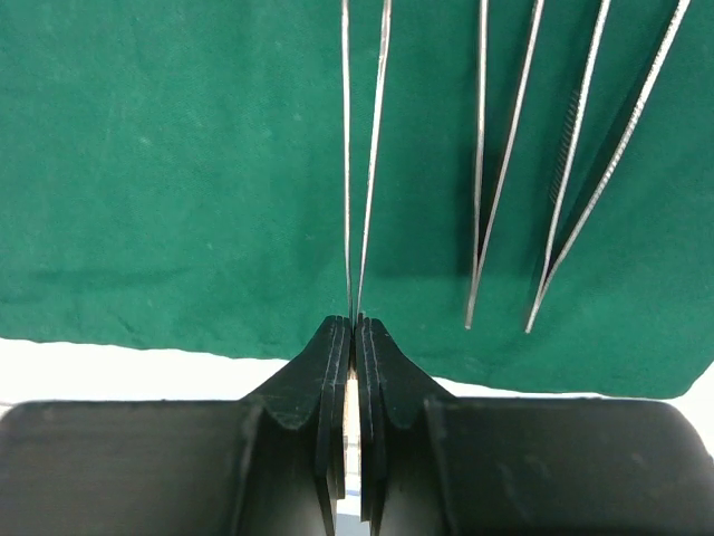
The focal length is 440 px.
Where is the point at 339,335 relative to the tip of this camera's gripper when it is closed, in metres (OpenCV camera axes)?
(-0.001, 0.001, -0.024)

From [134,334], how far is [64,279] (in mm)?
38

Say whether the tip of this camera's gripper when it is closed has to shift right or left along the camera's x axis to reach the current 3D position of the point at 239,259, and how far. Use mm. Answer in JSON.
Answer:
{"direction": "left", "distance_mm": 42}

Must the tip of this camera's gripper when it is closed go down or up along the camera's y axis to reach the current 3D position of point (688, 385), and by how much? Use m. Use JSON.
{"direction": "down", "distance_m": 0.033}

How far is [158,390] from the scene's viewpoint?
0.230 meters

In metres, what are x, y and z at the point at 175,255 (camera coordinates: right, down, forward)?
(-0.071, -0.004, 0.174)

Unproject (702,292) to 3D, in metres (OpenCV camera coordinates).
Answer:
(0.128, 0.009, 0.160)

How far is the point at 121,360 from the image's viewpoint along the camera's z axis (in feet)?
0.718

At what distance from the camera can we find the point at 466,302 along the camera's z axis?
17.3 centimetres

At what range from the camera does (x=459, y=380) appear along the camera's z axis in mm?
197

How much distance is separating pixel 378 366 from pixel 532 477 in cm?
6.7

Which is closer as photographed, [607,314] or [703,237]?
[703,237]

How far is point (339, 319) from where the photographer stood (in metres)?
0.139

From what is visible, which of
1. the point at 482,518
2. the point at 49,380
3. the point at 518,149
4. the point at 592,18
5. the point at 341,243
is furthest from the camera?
the point at 49,380

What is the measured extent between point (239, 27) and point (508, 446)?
0.133 m

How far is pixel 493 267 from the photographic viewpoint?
6.40 inches

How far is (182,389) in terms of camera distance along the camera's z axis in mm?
227

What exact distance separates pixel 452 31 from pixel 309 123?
0.163 feet

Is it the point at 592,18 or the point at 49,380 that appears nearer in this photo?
the point at 592,18

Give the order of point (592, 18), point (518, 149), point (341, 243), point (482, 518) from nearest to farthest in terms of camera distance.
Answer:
point (482, 518) → point (592, 18) → point (518, 149) → point (341, 243)

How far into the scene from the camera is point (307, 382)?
0.088 m

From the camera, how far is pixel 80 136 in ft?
0.490

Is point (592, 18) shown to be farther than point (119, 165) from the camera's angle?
No

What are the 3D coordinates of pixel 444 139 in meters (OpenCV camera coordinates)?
(0.028, -0.040, 0.139)

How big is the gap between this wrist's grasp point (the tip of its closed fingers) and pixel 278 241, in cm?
4.2

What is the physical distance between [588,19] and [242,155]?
109 millimetres
